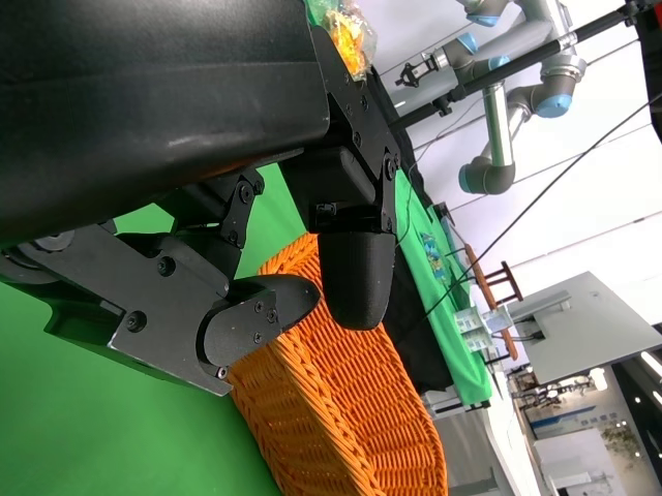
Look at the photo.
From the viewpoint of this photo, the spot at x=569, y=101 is 147 centimeters away.
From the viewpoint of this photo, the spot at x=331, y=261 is 14 centimeters away.
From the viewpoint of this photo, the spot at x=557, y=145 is 179 centimeters away.
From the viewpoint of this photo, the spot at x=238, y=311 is 11 centimeters away.
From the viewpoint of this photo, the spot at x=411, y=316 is 94 centimeters away.
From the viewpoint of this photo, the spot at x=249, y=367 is 29 centimeters away.
